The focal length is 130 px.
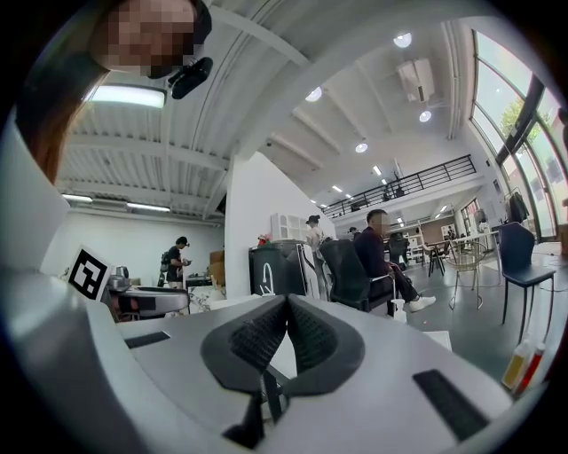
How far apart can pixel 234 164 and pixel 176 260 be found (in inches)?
84.94

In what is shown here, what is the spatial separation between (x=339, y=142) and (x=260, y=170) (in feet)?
17.145

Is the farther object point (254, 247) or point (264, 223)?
point (264, 223)

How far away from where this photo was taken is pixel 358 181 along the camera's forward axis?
6.892m

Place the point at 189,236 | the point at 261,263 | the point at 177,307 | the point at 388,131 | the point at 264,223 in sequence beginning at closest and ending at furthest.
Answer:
the point at 177,307 < the point at 261,263 < the point at 264,223 < the point at 189,236 < the point at 388,131

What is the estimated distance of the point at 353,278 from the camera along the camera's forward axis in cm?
104.6

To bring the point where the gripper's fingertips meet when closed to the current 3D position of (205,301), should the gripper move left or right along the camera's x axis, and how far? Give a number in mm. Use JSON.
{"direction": "left", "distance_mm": 1001}

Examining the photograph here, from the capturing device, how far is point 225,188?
263.1 cm

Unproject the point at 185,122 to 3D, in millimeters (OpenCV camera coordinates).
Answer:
(-1372, -1442, 1285)

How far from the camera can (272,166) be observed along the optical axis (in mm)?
3553

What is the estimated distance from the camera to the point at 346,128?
5.100 metres

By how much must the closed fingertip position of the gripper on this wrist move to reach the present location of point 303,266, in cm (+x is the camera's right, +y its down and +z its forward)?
(20.4, 38.5, 141.3)

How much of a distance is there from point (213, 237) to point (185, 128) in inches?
133.92

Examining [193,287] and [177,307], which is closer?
[177,307]

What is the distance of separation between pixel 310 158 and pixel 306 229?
4798 mm

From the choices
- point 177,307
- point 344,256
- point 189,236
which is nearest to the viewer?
point 177,307

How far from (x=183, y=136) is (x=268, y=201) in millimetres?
2160

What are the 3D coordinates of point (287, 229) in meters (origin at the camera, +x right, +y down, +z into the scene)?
(0.024, 0.013, 3.131)

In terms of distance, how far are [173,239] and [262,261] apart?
3862mm

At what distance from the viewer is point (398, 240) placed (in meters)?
2.526

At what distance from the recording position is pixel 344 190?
766.4 cm

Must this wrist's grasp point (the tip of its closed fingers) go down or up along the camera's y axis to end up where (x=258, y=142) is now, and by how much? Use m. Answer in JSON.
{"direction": "up", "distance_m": 1.209}

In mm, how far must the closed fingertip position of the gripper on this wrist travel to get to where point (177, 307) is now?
181

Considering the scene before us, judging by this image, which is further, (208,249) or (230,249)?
(208,249)

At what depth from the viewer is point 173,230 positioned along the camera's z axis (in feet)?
11.658

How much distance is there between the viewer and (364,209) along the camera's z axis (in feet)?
18.956

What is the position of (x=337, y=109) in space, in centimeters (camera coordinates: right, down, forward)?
(207.0, -487.7, 423.3)
